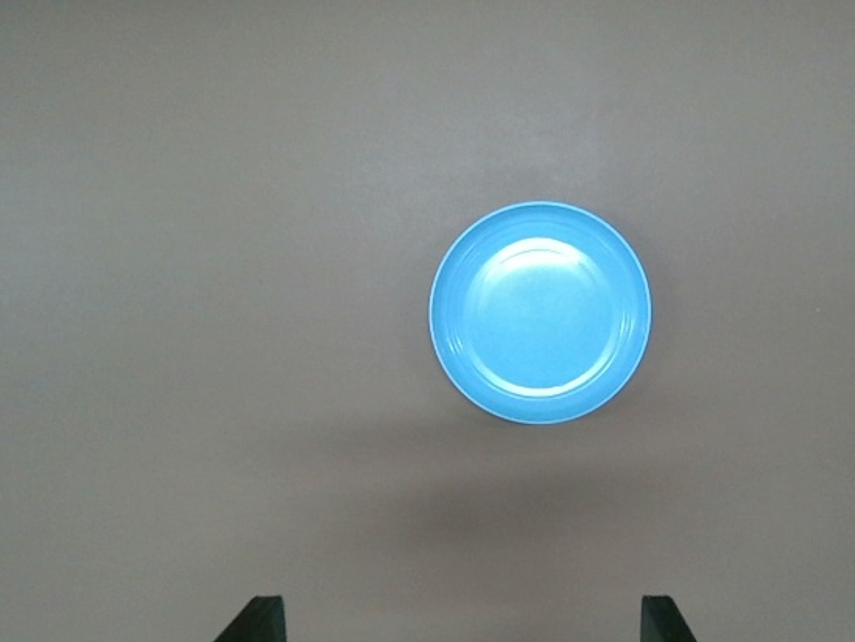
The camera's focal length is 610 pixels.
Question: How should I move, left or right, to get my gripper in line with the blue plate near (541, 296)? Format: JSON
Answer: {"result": "right"}

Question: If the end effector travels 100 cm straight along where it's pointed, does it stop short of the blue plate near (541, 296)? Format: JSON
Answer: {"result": false}

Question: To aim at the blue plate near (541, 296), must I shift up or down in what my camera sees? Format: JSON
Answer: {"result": "up"}

